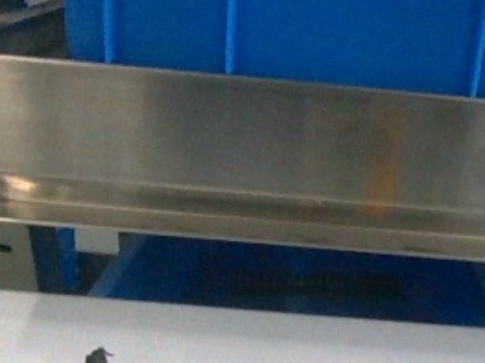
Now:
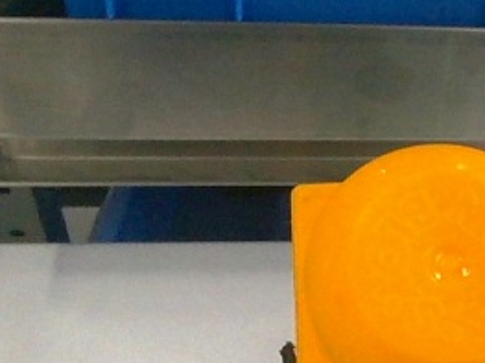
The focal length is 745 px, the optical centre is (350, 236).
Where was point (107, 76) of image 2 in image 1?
[100, 117]
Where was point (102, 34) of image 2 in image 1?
[98, 76]
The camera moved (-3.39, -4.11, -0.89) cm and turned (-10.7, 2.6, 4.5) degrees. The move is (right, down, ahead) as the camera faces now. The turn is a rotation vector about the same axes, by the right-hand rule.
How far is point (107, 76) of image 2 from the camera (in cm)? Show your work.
In image 1: (100, 117)
Lens distortion: small
Corrected for the turn = (100, 117) rotated by (10.7, -2.6, -4.5) degrees = (34, -12)
Shift in y = -12 - 76 = -88 px
Pixels from centre = -12 - 236 = -248 px
Depth = (focal length * move down - pixels from centre * move ahead) / shift = (745 * (-4.11) - (-248) * (-0.89)) / (-88) = (-3061.95 - 220.72) / (-88) = -3282.67 / (-88) = 37.3 cm
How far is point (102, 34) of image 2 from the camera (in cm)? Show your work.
In image 1: (98, 76)
Lens distortion: small
Corrected for the turn = (98, 76) rotated by (10.7, -2.6, -4.5) degrees = (25, -58)
Shift in y = -58 - 34 = -92 px
Pixels from centre = -58 - 236 = -294 px
Depth = (focal length * move down - pixels from centre * move ahead) / shift = (745 * (-4.11) - (-294) * (-0.89)) / (-92) = (-3061.95 - 261.66) / (-92) = -3323.61 / (-92) = 36.1 cm
